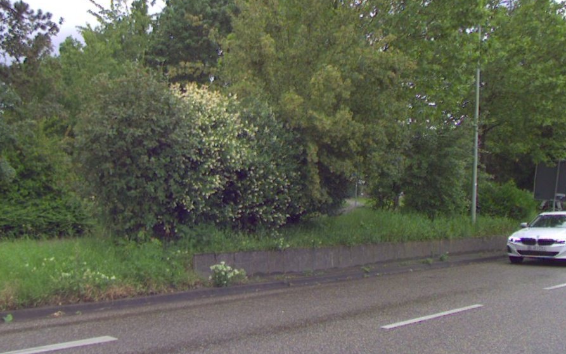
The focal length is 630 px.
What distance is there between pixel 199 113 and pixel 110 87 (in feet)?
5.81

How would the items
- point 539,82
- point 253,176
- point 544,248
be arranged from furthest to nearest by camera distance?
point 539,82 > point 544,248 > point 253,176

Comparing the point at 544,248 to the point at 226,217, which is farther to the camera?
the point at 544,248

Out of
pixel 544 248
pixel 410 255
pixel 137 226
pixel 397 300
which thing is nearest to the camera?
pixel 397 300

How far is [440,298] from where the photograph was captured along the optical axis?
36.0 feet

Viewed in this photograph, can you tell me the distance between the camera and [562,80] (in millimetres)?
23900

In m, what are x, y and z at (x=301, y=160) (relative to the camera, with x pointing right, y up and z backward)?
(0.35, 0.34, -13.87)

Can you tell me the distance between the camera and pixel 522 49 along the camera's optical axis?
23678mm

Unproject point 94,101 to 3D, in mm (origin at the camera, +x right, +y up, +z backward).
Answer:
(-3268, 1269, -10636)

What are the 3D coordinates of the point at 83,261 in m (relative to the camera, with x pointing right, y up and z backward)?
(-2.92, -1.19, -8.88)

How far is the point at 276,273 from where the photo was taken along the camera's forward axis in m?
12.6

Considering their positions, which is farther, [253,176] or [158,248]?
[253,176]

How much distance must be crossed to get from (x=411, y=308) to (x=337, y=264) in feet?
15.4

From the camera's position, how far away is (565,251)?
1823cm

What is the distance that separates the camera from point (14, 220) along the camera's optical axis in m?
17.2

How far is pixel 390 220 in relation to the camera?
16993mm

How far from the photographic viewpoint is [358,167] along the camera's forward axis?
14.4 meters

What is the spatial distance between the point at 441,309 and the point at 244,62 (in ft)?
27.0

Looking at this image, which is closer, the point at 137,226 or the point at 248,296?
the point at 248,296

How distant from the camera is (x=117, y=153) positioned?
1070cm

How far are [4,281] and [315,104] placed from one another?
869 centimetres

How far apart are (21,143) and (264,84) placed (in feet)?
26.3

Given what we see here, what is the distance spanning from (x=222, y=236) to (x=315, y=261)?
9.36ft
